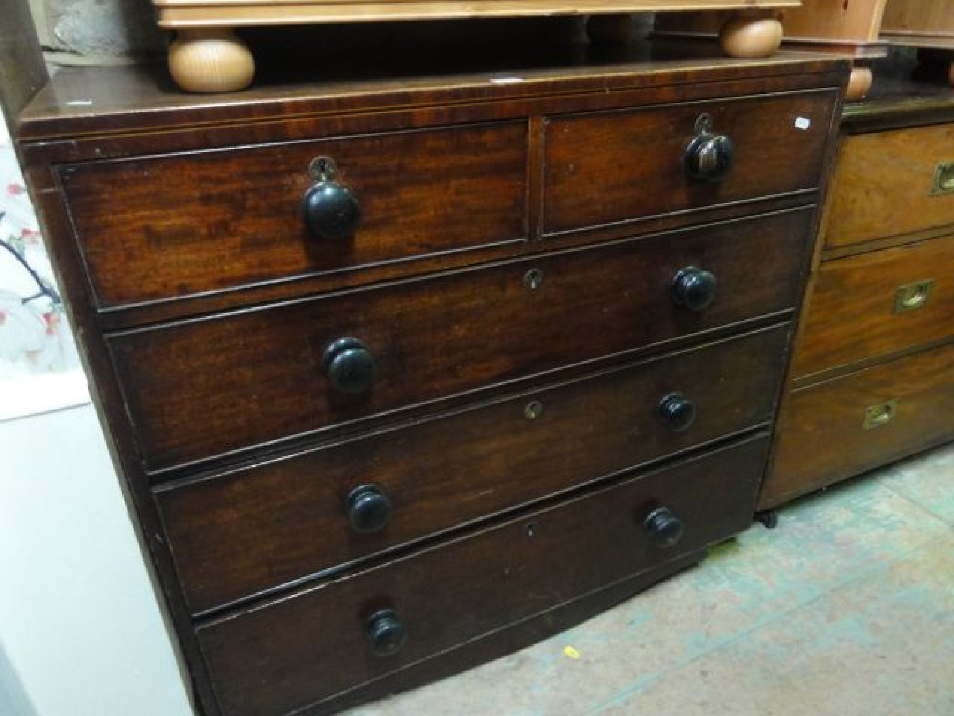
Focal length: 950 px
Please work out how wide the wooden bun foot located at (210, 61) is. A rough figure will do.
10 cm.

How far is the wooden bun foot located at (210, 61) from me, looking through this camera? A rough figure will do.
111 cm.

